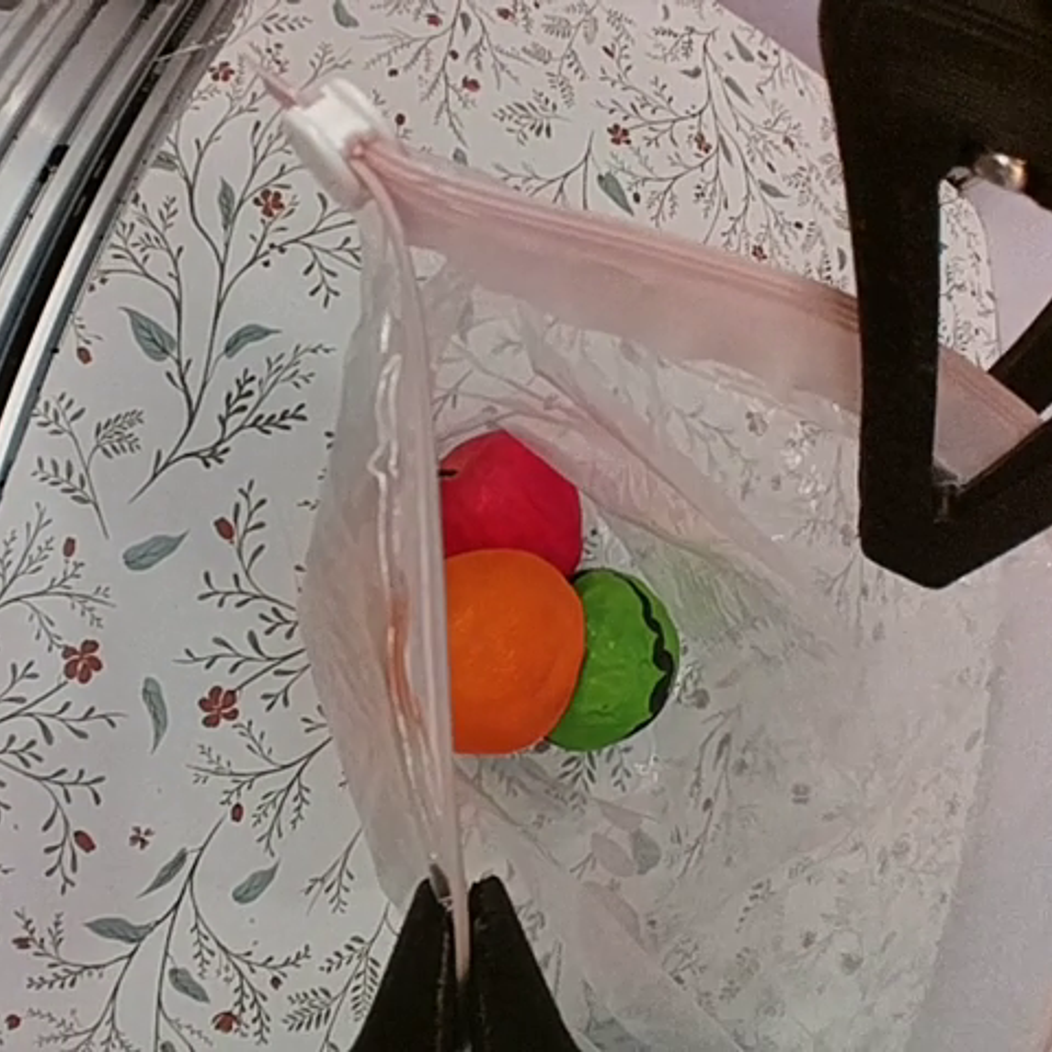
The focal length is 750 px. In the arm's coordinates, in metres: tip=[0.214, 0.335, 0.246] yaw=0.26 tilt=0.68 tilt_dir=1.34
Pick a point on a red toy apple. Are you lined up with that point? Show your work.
Red toy apple: pixel (502, 498)
Where the gripper would land, going straight down: (263, 721)
Gap right in the picture ≈ 0.085 m
Gap up in the picture ≈ 0.089 m
Picture right, in the arm's axes = (cos(yaw), sin(yaw)) = (cos(0.26), sin(0.26)) = (0.966, 0.257)
Picture up, in the arm's axes = (-sin(yaw), cos(yaw)) = (-0.257, 0.966)
Move = gap right · picture right + gap up · picture up = 0.085 · (0.966, 0.257) + 0.089 · (-0.257, 0.966) = (0.059, 0.108) m
Target = tip + move = (0.214, 0.335) + (0.059, 0.108) = (0.273, 0.443) m
Length of the move = √(0.059² + 0.108²) = 0.123 m
Lined up (within 0.02 m)? 0.123 ≥ 0.02, so no
